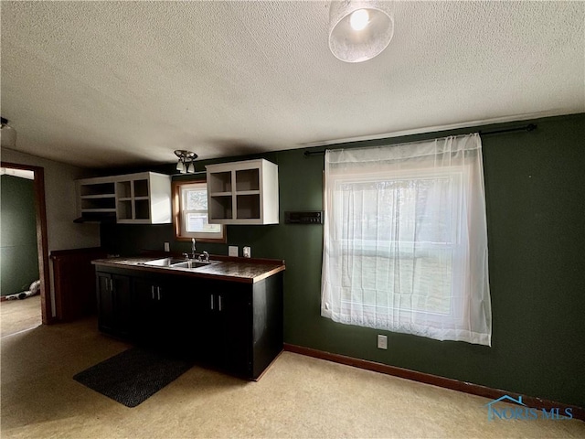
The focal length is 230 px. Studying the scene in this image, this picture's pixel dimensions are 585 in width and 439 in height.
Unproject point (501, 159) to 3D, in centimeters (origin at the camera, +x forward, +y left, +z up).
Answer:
(186, -170, 49)

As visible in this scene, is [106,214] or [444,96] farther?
[106,214]

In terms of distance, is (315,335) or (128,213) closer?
(315,335)

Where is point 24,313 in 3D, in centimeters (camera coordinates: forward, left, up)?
(368, 430, -150)

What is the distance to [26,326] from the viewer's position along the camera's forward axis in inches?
126

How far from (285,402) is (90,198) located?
13.0ft

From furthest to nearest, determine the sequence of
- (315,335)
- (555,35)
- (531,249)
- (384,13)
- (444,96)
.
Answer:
(315,335), (531,249), (444,96), (555,35), (384,13)

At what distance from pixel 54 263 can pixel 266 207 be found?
3344 millimetres

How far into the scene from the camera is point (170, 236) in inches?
132

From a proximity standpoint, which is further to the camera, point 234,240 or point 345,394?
point 234,240

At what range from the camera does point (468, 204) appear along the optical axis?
191 cm

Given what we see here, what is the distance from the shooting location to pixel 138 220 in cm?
312

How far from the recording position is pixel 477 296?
1.88 metres

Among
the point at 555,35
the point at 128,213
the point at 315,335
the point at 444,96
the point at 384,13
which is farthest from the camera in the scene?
the point at 128,213

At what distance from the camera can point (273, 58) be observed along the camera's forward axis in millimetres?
1194

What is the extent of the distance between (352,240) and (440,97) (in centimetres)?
133

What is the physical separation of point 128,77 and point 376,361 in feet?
9.93

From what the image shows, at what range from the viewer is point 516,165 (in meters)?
1.83

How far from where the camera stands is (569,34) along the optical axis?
100 centimetres

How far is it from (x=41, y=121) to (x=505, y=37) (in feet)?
11.1

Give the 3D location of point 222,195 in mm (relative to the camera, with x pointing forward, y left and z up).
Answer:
(2623, 800, 277)

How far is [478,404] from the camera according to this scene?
1.84 metres

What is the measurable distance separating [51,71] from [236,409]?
260 cm
